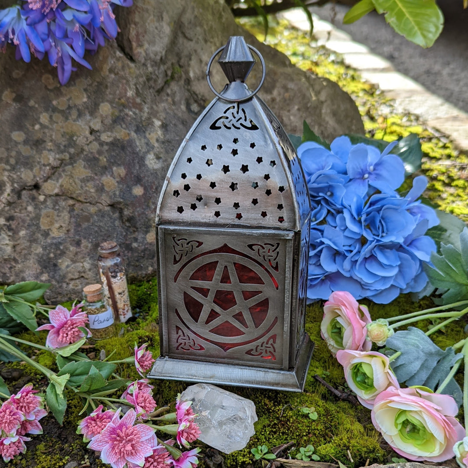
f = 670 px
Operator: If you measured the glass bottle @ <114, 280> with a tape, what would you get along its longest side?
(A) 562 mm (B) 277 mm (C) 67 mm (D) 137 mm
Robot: (C) 67 mm
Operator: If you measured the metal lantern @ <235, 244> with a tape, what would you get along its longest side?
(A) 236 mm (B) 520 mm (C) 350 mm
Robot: (A) 236 mm
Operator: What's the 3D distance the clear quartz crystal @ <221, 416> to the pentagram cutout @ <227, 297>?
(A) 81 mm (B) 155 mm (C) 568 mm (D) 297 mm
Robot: (A) 81 mm
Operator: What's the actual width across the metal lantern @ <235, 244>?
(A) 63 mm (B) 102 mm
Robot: (B) 102 mm
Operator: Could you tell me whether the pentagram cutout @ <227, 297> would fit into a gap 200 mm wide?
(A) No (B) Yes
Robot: (B) Yes
